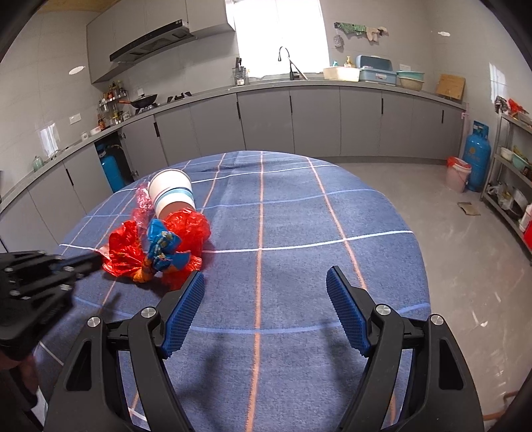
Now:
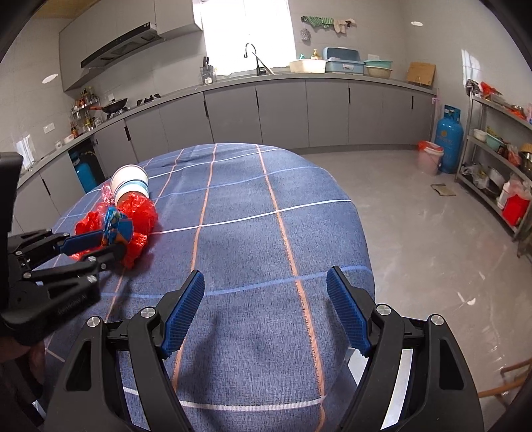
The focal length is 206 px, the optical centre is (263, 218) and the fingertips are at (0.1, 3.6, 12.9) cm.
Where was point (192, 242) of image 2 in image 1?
[254, 268]
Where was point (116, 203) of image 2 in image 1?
[159, 214]
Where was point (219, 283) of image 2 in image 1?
[292, 319]
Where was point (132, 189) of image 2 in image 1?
[178, 199]
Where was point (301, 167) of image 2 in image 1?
[360, 189]
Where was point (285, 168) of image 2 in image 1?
[344, 189]
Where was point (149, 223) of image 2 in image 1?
[201, 242]
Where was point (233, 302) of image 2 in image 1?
[311, 342]
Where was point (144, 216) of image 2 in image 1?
[198, 235]
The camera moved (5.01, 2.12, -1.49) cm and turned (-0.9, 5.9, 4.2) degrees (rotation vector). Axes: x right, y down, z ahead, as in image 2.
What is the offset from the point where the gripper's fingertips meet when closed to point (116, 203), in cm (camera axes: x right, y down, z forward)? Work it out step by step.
In image 1: (159, 214)
Lens distortion: too large to triangulate
Depth ≈ 23.2 cm
Right of the camera ≈ -20.3 cm
Down from the camera ≈ -2.0 cm
From the fingertips = (right, down, depth) - fingertips = (-20.3, -2.0, 23.2) - (0.1, 3.6, 12.9) = (-20.4, -5.6, 10.3) cm
Between the fingers? no
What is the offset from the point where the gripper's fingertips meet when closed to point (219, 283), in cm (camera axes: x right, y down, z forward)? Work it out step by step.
In image 1: (292, 319)
Lens distortion: too large to triangulate
Depth ≈ 16.2 cm
Right of the camera ≈ -3.6 cm
Down from the camera ≈ 5.4 cm
From the fingertips = (right, down, depth) - fingertips = (-3.6, 5.4, 16.2) - (0.1, 3.6, 12.9) = (-3.7, 1.8, 3.3) cm
Between the fingers? no
